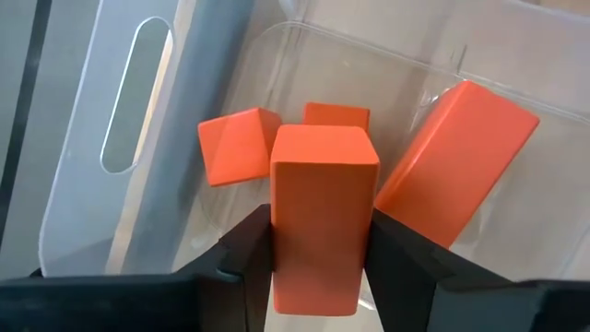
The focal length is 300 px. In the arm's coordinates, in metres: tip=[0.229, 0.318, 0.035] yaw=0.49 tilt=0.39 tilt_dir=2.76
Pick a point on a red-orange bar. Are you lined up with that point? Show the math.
Red-orange bar: at (323, 207)
Where the gripper would land: (324, 220)
Gap right in the picture ≈ 0.004 m
Gap up in the picture ≈ 0.009 m
Picture right, in the arm's axes = (cos(yaw), sin(yaw)) = (cos(0.49), sin(0.49)) = (0.882, 0.471)
Picture up, in the arm's axes = (-sin(yaw), cos(yaw)) = (-0.471, 0.882)
Move = gap right × picture right + gap up × picture up = 0.004 × (0.882, 0.471) + 0.009 × (-0.471, 0.882) = (-0.001, 0.010) m
Goal = tip + move = (0.229, 0.318) + (-0.001, 0.010) = (0.228, 0.328) m
Distance to move = √((-0.001)² + 0.010²) = 0.010 m
Lined up (within 0.02 m)? 0.010 < 0.02, so yes
